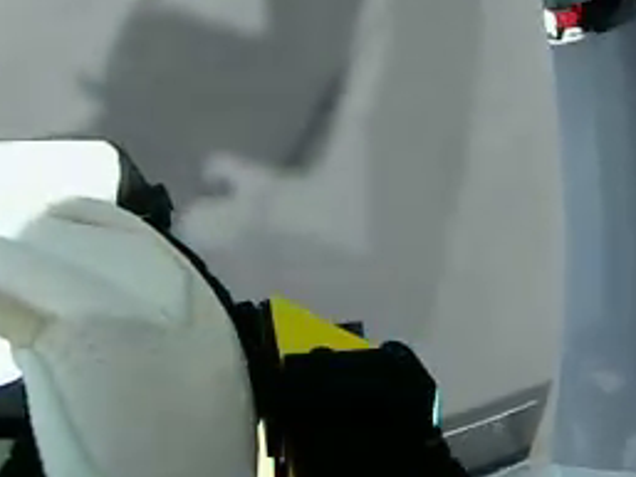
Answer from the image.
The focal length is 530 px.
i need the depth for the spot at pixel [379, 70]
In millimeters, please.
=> 470 millimeters
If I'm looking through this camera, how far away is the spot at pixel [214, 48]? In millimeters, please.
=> 416 millimeters
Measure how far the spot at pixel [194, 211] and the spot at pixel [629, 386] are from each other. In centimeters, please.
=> 209.1 centimeters
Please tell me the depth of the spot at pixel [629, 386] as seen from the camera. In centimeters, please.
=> 183.2 centimeters
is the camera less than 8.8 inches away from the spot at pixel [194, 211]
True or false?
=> false
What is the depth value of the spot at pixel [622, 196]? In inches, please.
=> 66.7 inches
